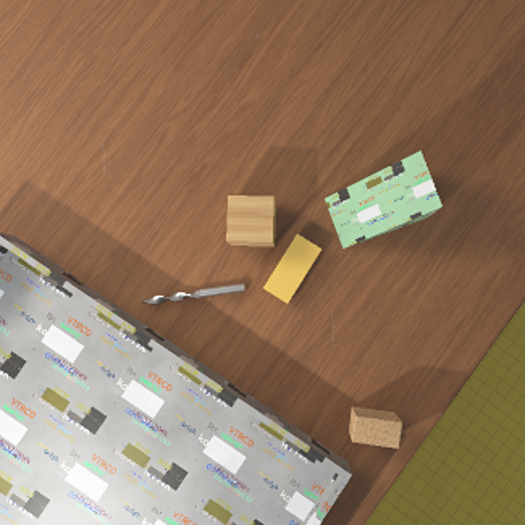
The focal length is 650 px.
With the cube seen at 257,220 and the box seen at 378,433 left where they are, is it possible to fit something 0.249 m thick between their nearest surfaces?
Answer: no
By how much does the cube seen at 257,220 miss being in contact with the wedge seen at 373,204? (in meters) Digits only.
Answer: 0.049
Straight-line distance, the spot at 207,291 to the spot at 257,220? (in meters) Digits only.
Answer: 0.091
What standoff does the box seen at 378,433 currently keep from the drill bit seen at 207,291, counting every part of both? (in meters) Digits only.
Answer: 0.156
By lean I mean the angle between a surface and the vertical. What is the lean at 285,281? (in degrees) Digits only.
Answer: 90
